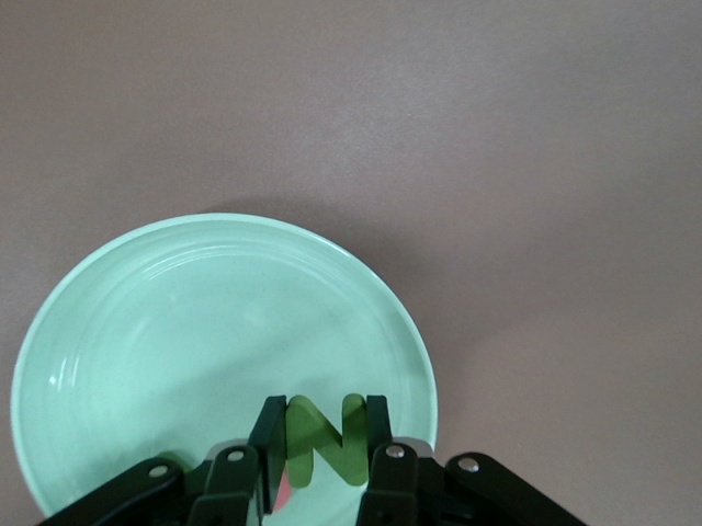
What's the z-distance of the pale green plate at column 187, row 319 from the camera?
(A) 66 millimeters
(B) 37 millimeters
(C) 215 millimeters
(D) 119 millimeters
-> C
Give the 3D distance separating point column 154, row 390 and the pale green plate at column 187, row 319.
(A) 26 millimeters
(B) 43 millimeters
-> B
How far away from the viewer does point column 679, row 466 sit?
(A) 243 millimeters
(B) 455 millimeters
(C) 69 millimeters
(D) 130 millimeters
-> A
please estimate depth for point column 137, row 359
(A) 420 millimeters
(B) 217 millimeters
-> B
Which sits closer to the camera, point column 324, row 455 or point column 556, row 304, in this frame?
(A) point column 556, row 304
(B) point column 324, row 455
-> B
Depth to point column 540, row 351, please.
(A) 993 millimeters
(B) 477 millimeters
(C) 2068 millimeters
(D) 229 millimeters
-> D
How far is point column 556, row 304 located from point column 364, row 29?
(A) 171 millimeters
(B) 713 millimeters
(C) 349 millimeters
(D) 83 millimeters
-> A
